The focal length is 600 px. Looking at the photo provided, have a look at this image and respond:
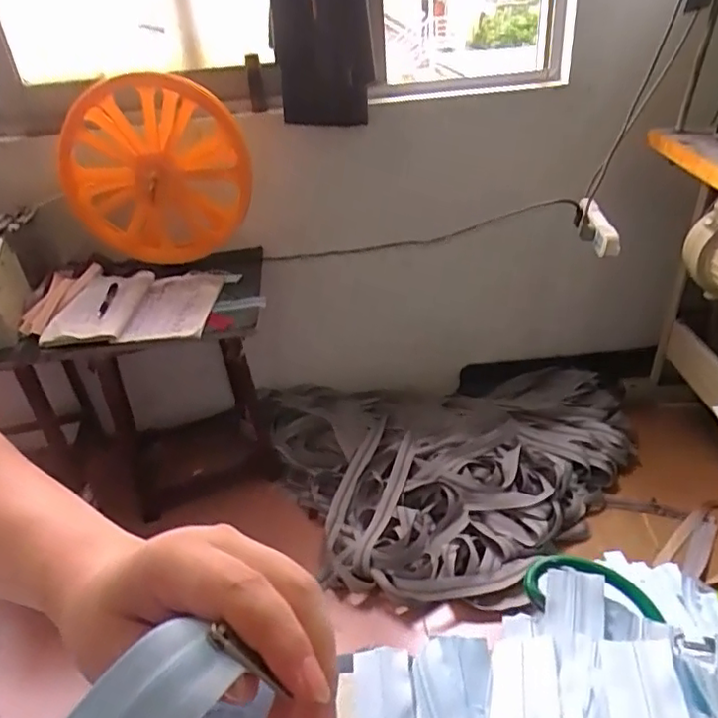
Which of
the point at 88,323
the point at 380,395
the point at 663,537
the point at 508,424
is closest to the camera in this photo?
the point at 88,323

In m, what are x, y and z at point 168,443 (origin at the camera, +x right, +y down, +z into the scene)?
(-0.474, 0.211, 1.486)

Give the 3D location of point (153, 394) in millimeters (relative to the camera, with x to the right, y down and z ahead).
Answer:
(-553, 95, 1607)

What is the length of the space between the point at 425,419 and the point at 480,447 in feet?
0.544

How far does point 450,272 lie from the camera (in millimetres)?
1472

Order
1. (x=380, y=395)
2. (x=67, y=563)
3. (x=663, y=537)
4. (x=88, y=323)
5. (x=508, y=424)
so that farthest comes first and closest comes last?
1. (x=380, y=395)
2. (x=508, y=424)
3. (x=663, y=537)
4. (x=88, y=323)
5. (x=67, y=563)

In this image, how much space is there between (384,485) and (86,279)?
77.6 cm

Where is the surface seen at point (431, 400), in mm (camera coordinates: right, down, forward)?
(196, 110, 1605)

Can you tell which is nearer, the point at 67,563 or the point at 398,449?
the point at 67,563

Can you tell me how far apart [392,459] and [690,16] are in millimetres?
1133

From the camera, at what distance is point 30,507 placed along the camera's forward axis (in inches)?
13.30

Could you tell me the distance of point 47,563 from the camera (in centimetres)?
30.1

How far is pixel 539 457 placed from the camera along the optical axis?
1349 millimetres

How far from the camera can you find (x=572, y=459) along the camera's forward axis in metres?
1.362

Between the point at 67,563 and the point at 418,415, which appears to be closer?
the point at 67,563

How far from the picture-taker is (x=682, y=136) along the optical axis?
1280mm

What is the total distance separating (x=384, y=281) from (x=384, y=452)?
413 mm

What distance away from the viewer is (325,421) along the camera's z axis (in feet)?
4.822

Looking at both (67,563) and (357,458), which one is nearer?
(67,563)

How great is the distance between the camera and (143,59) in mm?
1203

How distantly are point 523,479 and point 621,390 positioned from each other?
44.2 centimetres

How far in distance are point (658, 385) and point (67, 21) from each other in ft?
5.231

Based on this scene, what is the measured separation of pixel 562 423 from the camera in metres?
1.459
